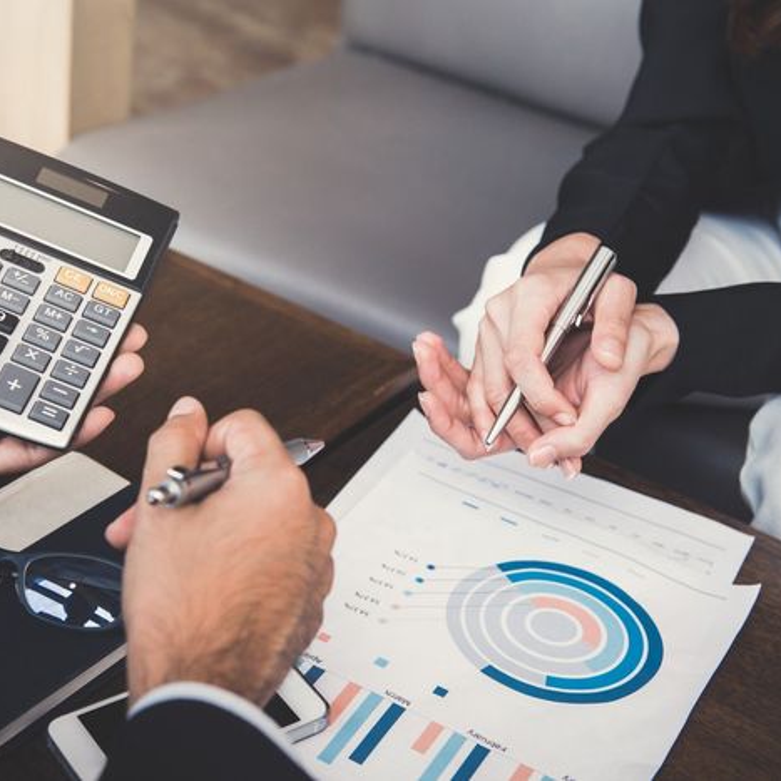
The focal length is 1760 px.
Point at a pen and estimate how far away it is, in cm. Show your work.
Position in the image: (562, 326)
Opposite edges: (487, 449), (609, 250)
Size in the image = sqrt((609 - 487)**2 + (449 - 250)**2) = 233 px
Real size ~ 15.2 cm
Distance from the camera = focal length * real size / size in the image = 1760 * 15.2 / 233 = 114.8 cm
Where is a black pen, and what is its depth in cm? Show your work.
Position in the image: (214, 475)
Opposite edges: (146, 497), (321, 442)
Size in the image = sqrt((321 - 146)**2 + (497 - 442)**2) = 183 px
Real size ~ 9.5 cm
Distance from the camera = focal length * real size / size in the image = 1760 * 9.5 / 183 = 91.4 cm
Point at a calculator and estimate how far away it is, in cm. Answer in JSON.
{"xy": [15, 293], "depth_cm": 109.9}
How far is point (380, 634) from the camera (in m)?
1.027
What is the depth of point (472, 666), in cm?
101.7
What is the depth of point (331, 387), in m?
1.250
